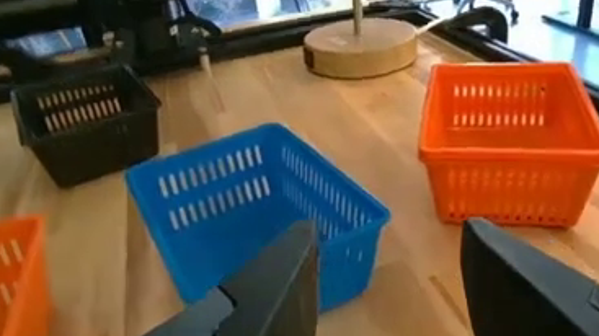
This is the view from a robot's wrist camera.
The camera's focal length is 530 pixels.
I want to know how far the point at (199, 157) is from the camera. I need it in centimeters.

37.3

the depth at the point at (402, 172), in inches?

16.1

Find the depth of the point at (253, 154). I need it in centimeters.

39.1

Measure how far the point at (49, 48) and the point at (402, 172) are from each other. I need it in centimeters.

80.4

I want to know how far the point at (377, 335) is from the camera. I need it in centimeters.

27.6

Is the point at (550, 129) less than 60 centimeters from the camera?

yes

